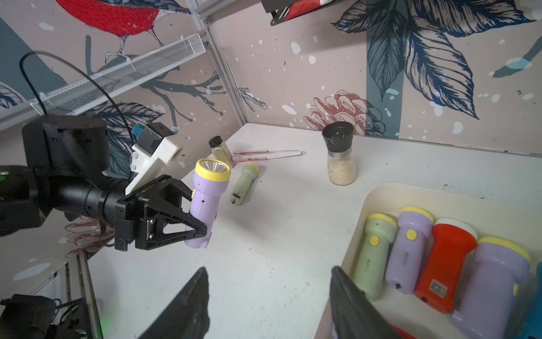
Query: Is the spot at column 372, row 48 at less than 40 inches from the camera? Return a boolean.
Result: true
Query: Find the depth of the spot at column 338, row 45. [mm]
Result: Depth: 497 millimeters.
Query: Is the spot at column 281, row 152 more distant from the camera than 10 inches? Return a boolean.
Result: true
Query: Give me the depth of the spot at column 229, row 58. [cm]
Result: It's 75.6 centimeters away.
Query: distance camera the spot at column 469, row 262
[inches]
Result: It's roughly 10.5 inches from the lens.
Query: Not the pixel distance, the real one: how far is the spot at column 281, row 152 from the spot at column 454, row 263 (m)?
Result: Around 0.438 meters, point to point.
